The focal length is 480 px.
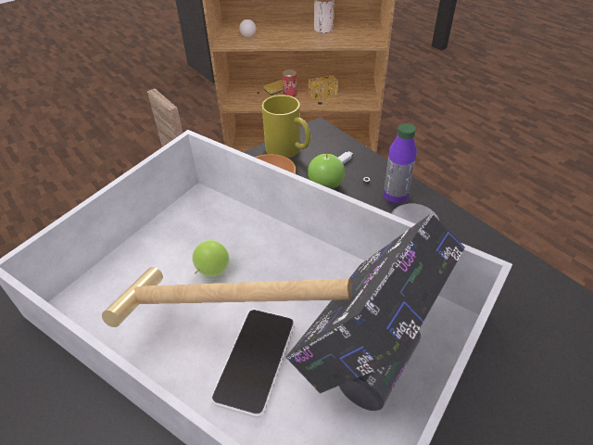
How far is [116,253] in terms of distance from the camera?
32.67 inches

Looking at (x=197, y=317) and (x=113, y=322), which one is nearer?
(x=113, y=322)

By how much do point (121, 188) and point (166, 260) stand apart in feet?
0.462

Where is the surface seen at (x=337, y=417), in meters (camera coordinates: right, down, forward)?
(0.054, 0.254, 0.618)

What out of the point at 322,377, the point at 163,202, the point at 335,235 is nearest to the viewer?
the point at 322,377

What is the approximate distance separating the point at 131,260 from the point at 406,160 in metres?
0.511

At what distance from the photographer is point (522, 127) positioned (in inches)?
104.35

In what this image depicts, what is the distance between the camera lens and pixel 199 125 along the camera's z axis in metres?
2.727

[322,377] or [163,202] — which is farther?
[163,202]

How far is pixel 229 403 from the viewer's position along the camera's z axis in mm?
626

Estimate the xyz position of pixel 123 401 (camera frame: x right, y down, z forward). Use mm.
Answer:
(-233, 242, 642)

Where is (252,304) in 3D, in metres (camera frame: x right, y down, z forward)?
(-0.069, 0.129, 0.748)

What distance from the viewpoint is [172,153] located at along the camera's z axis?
2.843ft

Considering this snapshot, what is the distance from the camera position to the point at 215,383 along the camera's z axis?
2.149 ft

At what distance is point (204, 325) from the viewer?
721 mm

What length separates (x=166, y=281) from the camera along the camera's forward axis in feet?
2.572

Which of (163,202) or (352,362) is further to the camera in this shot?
(163,202)

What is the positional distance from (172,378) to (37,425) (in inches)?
7.00

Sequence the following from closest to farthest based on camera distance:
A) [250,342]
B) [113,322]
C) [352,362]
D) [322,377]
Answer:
[352,362] < [322,377] < [113,322] < [250,342]

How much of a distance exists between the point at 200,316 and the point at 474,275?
0.413 m

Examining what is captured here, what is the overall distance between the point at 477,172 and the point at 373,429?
201.1 cm

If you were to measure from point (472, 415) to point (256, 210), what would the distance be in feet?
1.630

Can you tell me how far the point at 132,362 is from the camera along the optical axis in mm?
680
